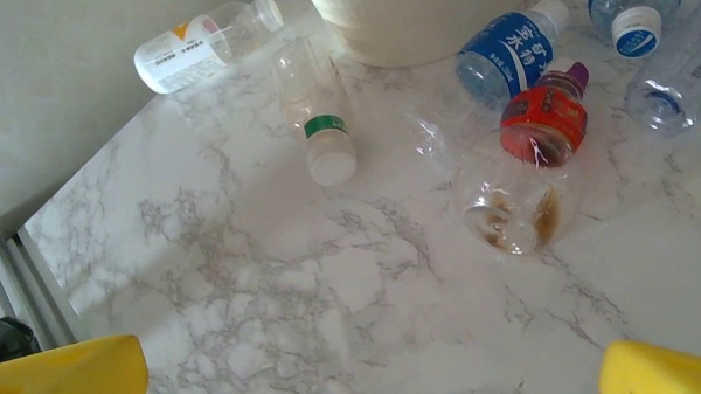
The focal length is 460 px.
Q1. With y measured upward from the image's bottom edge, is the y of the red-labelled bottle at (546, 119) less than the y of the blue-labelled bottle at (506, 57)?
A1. yes

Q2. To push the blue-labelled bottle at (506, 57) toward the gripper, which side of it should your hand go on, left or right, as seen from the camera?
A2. right

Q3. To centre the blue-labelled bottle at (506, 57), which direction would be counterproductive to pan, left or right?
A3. left

